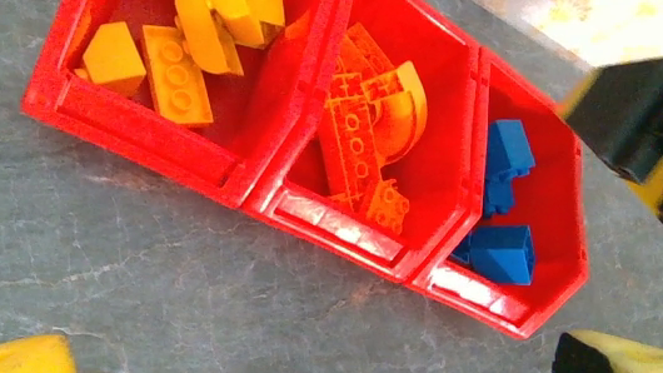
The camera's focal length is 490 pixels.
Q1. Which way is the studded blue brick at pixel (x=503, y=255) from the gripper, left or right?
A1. right

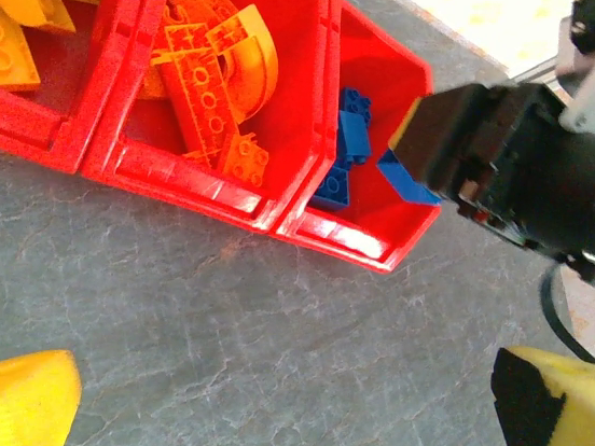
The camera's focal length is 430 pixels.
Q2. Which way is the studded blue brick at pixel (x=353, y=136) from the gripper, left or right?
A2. right

